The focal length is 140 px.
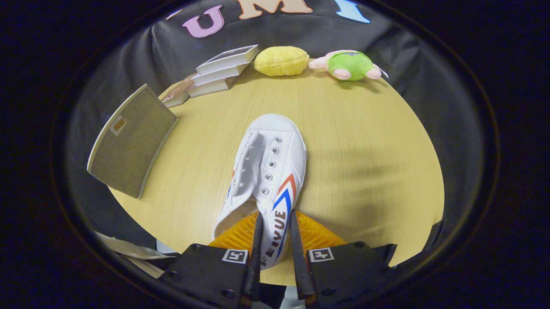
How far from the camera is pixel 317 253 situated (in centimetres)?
6.6

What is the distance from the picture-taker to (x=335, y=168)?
0.644ft

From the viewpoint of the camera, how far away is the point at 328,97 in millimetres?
277

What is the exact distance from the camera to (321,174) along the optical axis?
0.642 ft

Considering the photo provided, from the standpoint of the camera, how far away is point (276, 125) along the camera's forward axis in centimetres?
18.9

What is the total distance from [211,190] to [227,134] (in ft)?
0.428

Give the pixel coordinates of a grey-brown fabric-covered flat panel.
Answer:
[131,141]

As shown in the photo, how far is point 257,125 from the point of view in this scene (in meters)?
0.192

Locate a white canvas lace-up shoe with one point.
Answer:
[267, 171]

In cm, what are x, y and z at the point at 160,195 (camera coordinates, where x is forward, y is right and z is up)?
(21.2, -24.8, -8.6)

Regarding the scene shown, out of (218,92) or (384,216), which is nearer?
(384,216)

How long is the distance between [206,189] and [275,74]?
387 mm

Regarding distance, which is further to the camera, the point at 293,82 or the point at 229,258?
the point at 293,82

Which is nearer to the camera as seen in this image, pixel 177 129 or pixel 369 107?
pixel 369 107

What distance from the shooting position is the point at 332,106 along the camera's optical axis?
26.1 cm

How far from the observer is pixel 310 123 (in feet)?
0.809

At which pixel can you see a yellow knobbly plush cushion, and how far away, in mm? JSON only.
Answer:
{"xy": [281, 61], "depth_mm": 293}

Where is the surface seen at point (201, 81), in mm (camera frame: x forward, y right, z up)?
(334, -244, 287)

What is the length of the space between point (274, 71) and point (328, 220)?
0.424 metres

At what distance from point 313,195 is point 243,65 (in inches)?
17.96

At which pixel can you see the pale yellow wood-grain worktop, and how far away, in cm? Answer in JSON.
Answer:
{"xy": [365, 163], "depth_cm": 19.3}
